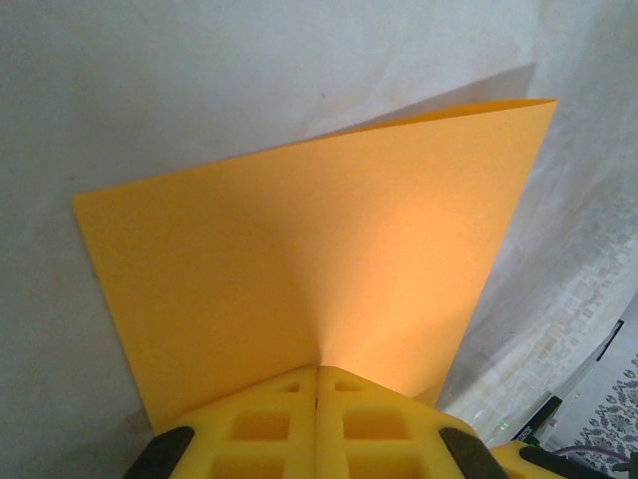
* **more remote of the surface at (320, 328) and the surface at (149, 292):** surface at (320, 328)
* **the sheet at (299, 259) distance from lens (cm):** 7.0
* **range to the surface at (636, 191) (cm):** 22.4
